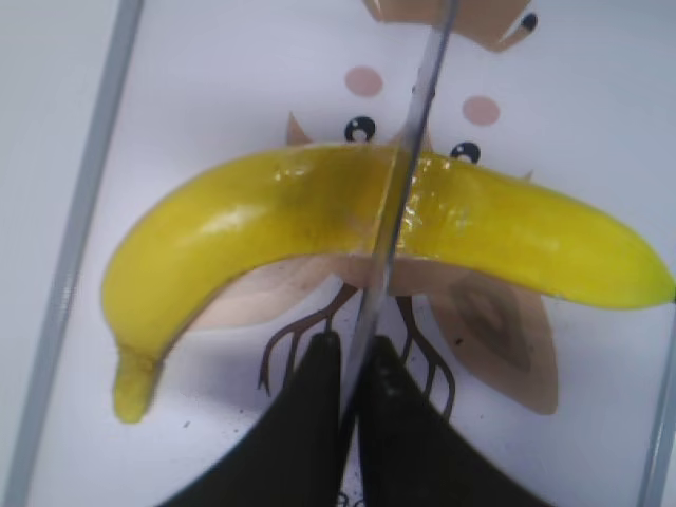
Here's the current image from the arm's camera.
> Looking at this photo, is point <424, 201> farther from the camera than point <643, 99>?
No.
> Looking at this photo, is point <544, 260> farther from the camera than point <127, 174>?
No.
> Checking: how far is point <206, 326> from my camera right now?
0.179 meters.
> Range to point <569, 50>?
0.193 meters.
> What depth does the camera see point <337, 111> at?
0.186 meters.
> Can you estimate how far point <206, 326> is from point <127, 174>?
0.060 meters.
